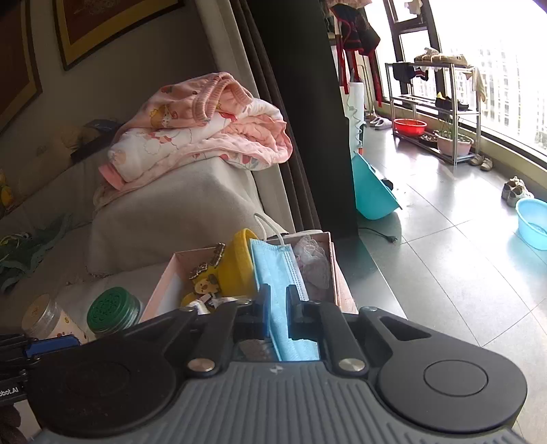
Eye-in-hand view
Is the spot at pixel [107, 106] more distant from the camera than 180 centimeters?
No.
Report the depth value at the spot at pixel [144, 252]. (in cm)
39.0 centimeters.
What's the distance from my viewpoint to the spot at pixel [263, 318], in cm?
9.1 centimeters.
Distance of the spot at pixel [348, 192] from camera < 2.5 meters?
Yes.
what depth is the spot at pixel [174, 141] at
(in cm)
36.6 centimeters.
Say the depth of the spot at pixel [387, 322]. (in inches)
3.0 inches.
